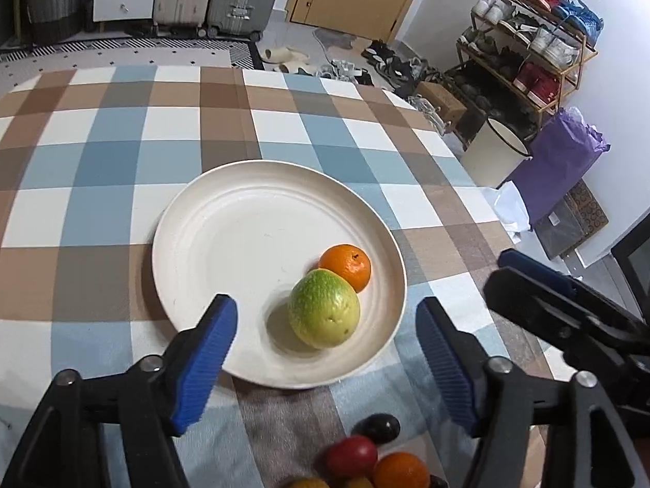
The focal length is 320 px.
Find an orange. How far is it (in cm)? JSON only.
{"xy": [346, 267], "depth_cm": 23.1}
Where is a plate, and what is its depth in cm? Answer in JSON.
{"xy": [210, 223], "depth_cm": 25.0}
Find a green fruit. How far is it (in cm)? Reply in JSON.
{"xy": [324, 309], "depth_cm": 19.2}
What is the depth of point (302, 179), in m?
0.299
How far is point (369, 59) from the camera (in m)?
1.844
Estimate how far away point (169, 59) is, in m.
1.189
